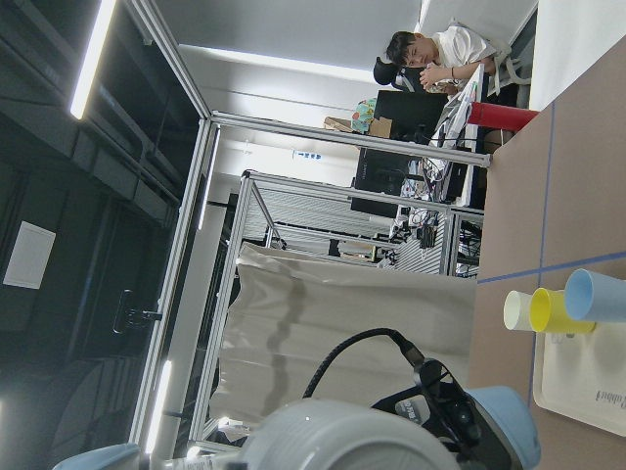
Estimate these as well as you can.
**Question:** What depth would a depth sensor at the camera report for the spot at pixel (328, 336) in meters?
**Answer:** Approximately 1.93 m.

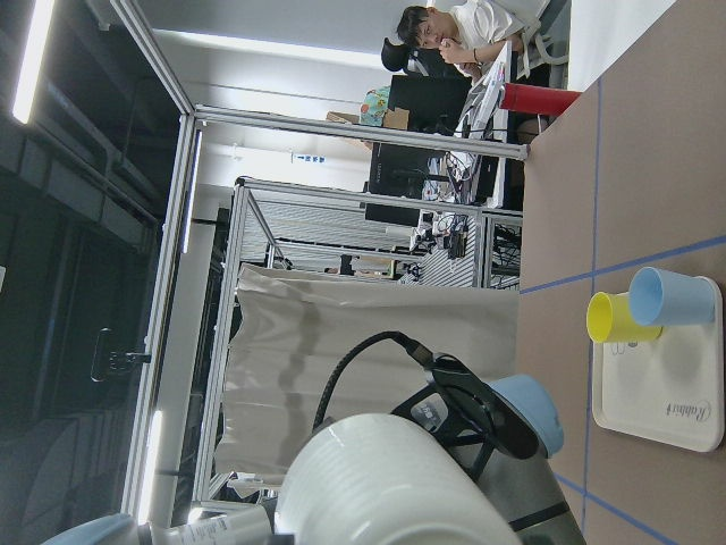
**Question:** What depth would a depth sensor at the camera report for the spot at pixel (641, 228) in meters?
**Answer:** Approximately 0.85 m.

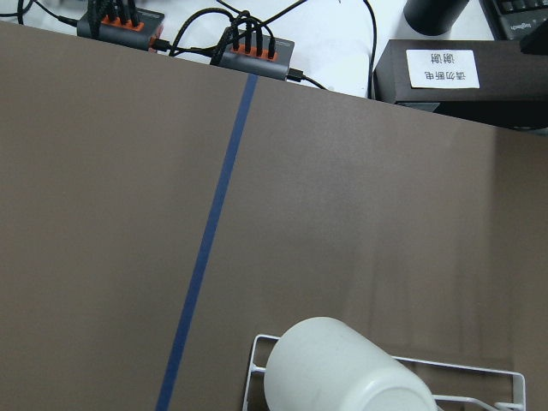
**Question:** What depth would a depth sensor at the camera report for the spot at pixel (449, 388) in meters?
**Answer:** Approximately 0.34 m.

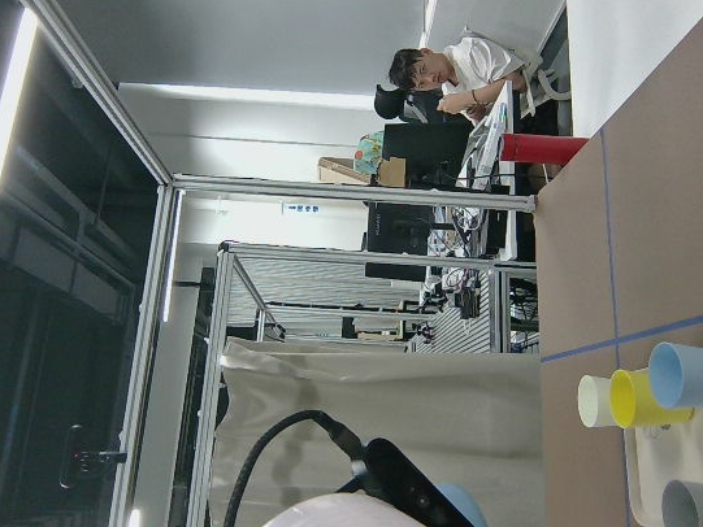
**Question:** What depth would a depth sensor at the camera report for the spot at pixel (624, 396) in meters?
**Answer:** Approximately 0.83 m.

